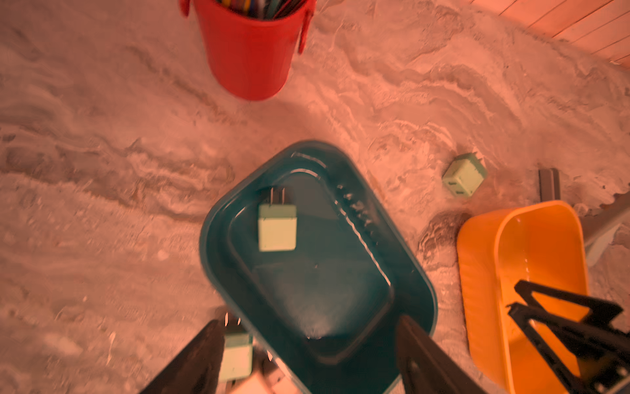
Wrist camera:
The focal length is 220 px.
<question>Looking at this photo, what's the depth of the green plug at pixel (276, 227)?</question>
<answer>232 mm</answer>
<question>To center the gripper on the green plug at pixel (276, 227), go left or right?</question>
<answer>Left</answer>
